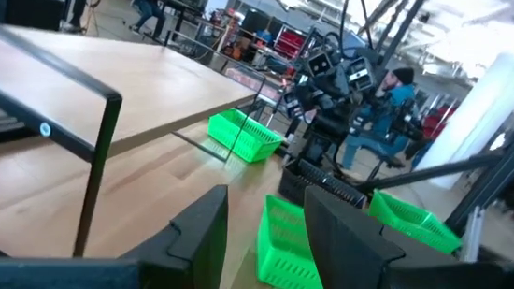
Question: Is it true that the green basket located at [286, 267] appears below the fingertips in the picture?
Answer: Yes.

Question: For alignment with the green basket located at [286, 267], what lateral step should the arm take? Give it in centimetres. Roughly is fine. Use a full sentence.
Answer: To line the gripper up with the green basket located at [286, 267], it needs to move 4 centimetres right.

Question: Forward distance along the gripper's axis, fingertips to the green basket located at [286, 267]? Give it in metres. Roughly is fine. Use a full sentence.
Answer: Along the gripper's pointing direction, the green basket located at [286, 267] lies ahead of the fingertips by 0.17 metres.

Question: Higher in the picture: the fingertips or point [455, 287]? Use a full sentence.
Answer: In the picture, the fingertips appear higher than point [455, 287].

